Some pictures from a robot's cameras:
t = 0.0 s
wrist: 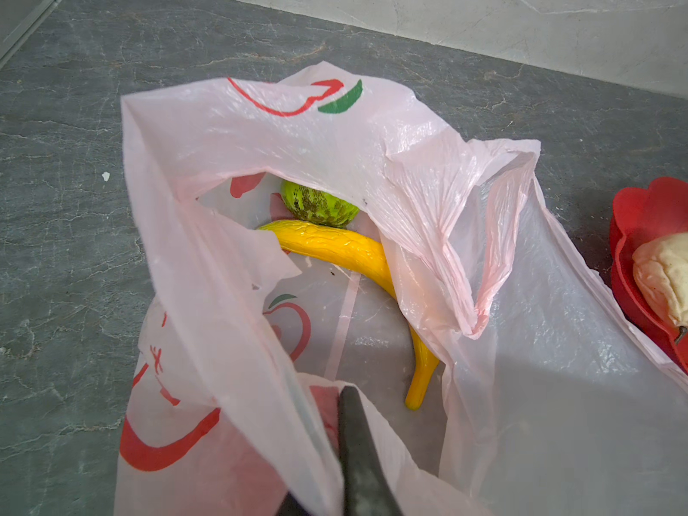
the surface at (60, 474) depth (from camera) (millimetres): 184
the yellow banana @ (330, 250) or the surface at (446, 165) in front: surface at (446, 165)
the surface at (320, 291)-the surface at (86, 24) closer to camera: surface at (320, 291)
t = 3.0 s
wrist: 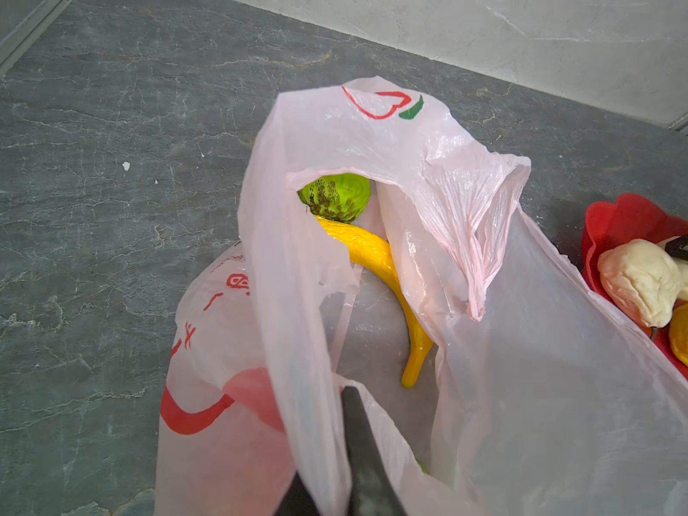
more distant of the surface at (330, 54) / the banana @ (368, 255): surface at (330, 54)
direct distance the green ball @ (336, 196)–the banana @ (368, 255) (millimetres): 59
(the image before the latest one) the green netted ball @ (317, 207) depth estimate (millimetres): 242
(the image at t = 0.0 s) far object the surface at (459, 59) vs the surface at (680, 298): surface at (459, 59)
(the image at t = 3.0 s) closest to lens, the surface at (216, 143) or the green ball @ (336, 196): green ball @ (336, 196)
